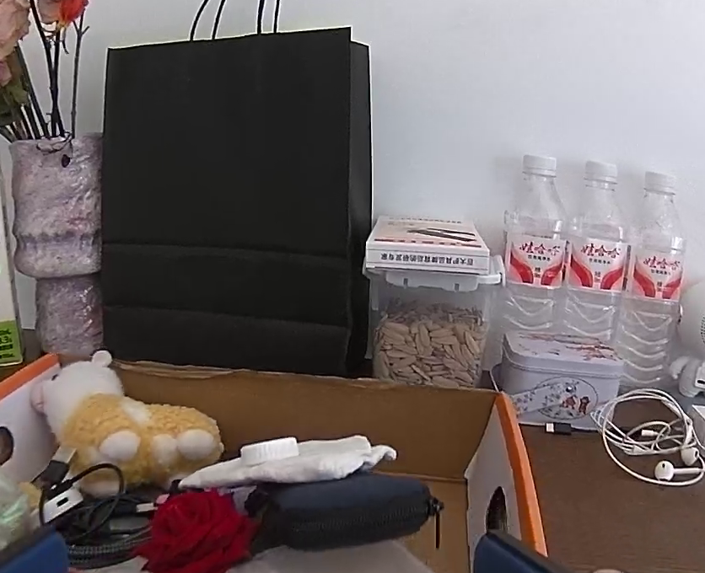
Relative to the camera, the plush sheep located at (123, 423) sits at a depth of 13.5 inches.
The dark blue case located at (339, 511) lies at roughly 9.8 inches from the camera.
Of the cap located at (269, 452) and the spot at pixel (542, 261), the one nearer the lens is the cap located at (269, 452).
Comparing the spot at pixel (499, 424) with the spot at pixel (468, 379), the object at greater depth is the spot at pixel (468, 379).
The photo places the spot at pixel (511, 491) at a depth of 11.8 inches.
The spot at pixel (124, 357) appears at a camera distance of 23.8 inches.
